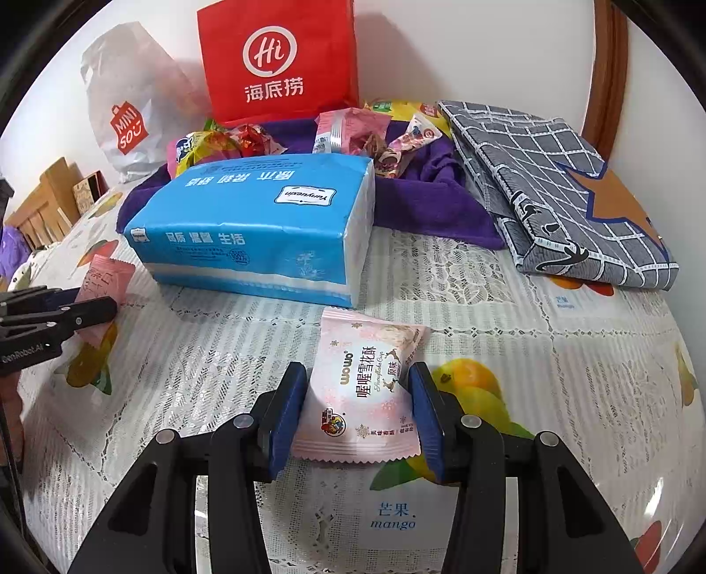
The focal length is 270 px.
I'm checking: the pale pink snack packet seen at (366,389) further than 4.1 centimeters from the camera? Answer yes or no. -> Yes
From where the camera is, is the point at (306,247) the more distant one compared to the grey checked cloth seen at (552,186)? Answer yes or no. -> No
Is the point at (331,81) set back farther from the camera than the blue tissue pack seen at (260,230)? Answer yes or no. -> Yes
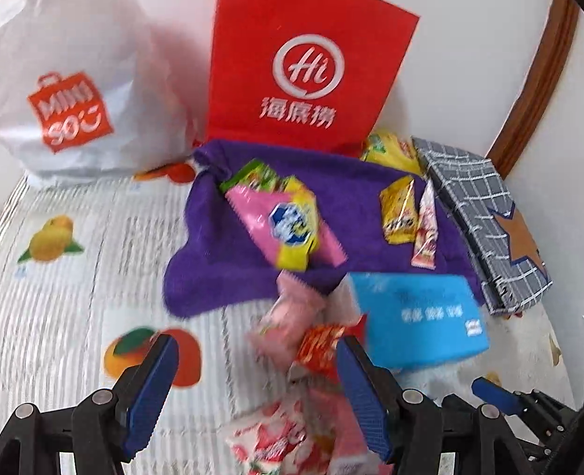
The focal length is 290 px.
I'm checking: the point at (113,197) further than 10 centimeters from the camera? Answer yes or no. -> Yes
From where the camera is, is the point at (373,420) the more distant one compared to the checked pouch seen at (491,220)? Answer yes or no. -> No
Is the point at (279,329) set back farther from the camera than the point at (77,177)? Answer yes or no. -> No
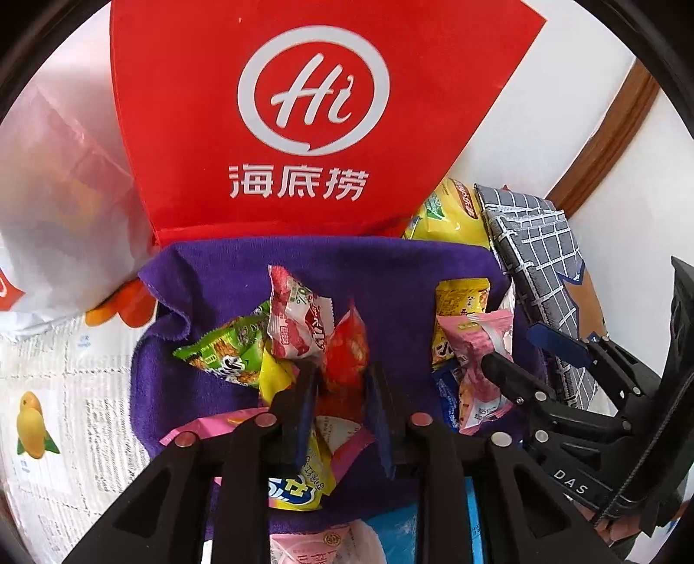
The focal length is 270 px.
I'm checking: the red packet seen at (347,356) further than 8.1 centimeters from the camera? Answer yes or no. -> Yes
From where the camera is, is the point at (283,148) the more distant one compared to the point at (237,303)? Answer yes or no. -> No
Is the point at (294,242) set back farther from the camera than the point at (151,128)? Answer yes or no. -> Yes
